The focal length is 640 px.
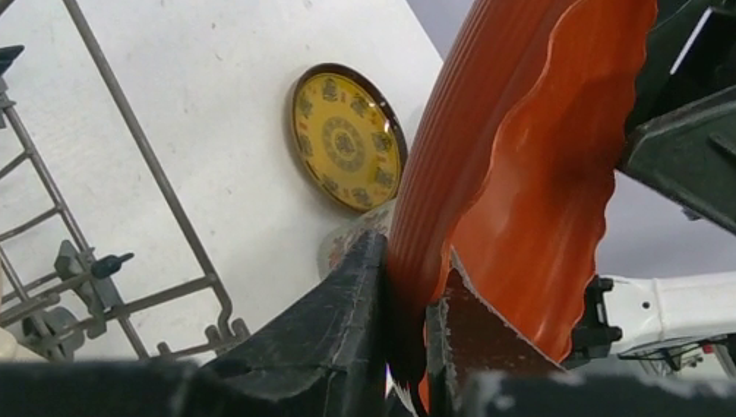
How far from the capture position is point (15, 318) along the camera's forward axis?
33.1 centimetres

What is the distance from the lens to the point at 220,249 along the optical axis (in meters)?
0.481

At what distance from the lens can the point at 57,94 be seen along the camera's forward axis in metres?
0.425

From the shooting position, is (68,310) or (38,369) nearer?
(38,369)

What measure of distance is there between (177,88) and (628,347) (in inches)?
17.50

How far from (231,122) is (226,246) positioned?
10.5 cm

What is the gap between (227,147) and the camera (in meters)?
0.512

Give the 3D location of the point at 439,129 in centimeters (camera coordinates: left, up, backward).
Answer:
(-1.3, 1.4, -10.9)

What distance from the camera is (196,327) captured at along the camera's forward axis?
1.471ft

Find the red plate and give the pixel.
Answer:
(533,110)

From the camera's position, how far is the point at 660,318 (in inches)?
21.85

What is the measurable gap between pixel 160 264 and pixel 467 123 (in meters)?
0.376

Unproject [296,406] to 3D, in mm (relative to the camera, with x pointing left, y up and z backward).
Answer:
(5, -13, -44)

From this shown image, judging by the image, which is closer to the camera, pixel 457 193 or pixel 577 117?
pixel 457 193

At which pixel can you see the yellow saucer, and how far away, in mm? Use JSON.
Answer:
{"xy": [348, 139], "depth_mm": 615}

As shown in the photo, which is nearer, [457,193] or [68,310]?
[457,193]

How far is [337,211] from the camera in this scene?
22.86 inches

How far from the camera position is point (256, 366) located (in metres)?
0.075

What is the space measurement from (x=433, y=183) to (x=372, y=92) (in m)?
0.554
